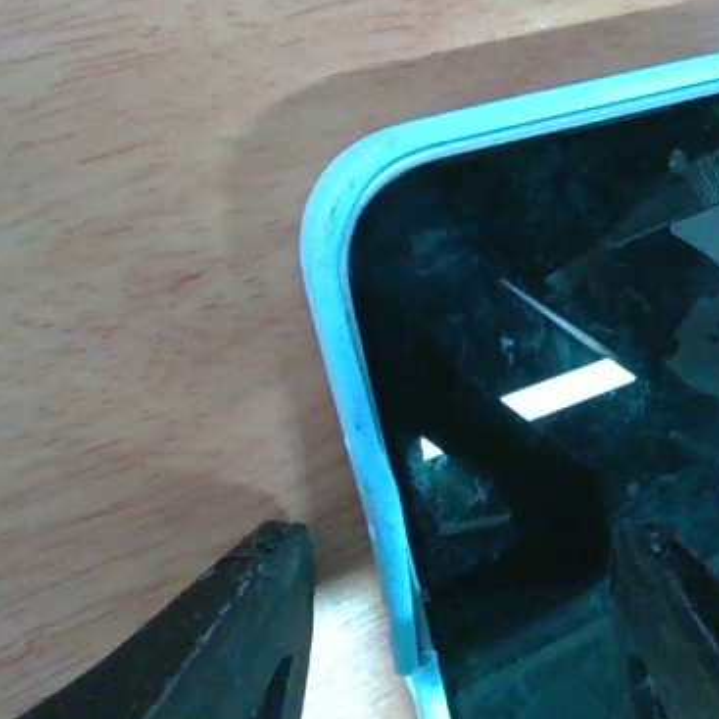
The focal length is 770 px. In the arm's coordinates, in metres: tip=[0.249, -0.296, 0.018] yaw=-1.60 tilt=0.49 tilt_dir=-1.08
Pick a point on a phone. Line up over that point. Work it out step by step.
Phone: pixel (561, 345)
Going straight down, the gripper lands at: (461, 563)
Error right in the image ≈ 0.013 m
Error up in the image ≈ 0.027 m
Image right, in the arm's axes = (cos(yaw), sin(yaw)) = (cos(-1.60), sin(-1.60)) = (-0.029, -1.000)
Image up, in the arm's axes = (-sin(yaw), cos(yaw)) = (1.000, -0.029)
Move = error right * image right + error up * image up = 0.013 * (-0.029, -1.000) + 0.027 * (1.000, -0.029) = (0.027, -0.014) m
Target = tip + move = (0.249, -0.296) + (0.027, -0.014) = (0.276, -0.310) m
Distance to move = sqrt(0.027^2 + (-0.014)^2) = 0.030 m
Lined up already (within 0.02 m)? 0.030 >= 0.02, so no
